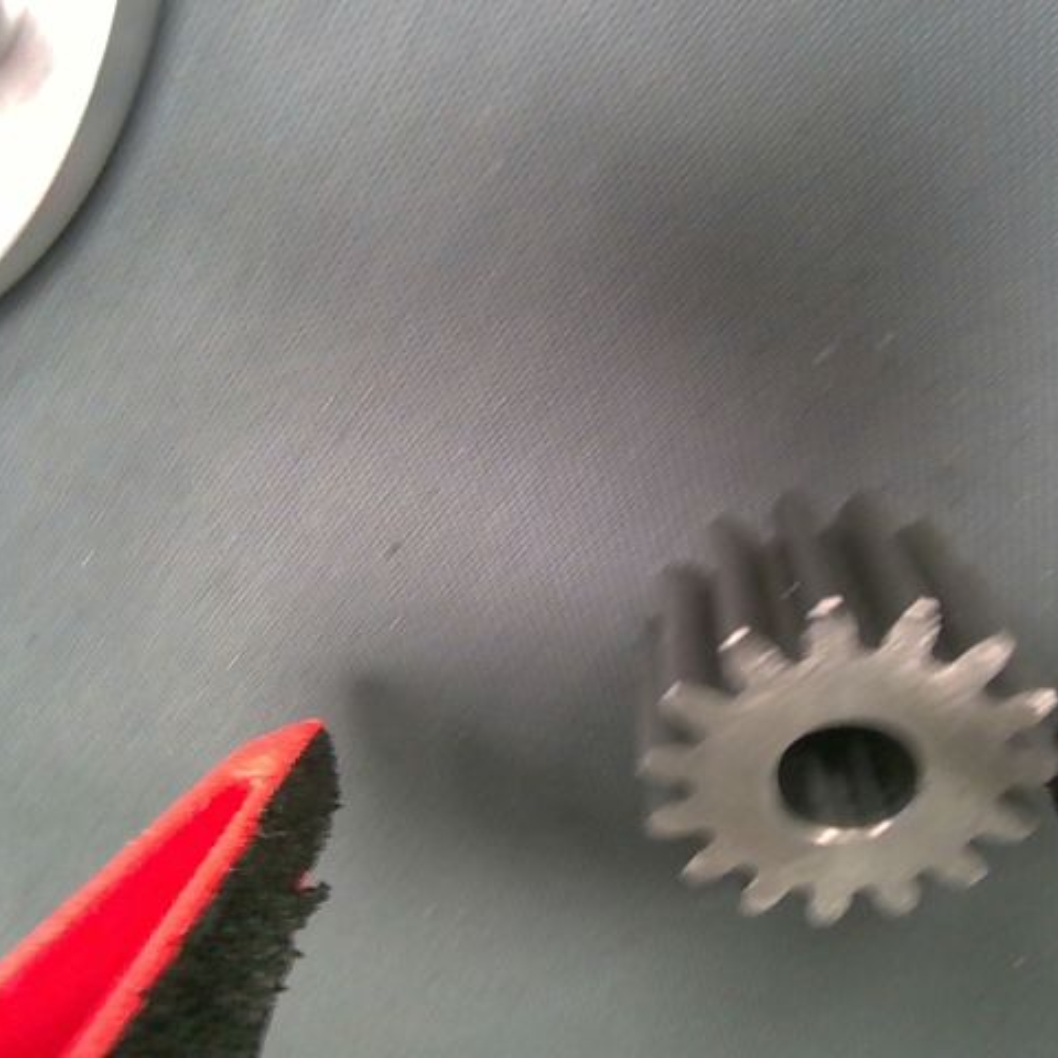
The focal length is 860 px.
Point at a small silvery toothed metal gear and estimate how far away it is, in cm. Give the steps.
Location: (834, 759)
Opposite edges: (665, 576), (972, 883)
Apparent span = √((972 - 665)² + (883 - 576)²) = 434 px
Real span ≈ 4.6 cm
Depth = focal length × real span / apparent span = 860 × 4.6 / 434 = 9.1 cm
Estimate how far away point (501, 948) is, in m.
0.132
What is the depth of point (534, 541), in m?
0.101
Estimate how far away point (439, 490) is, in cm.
9.8
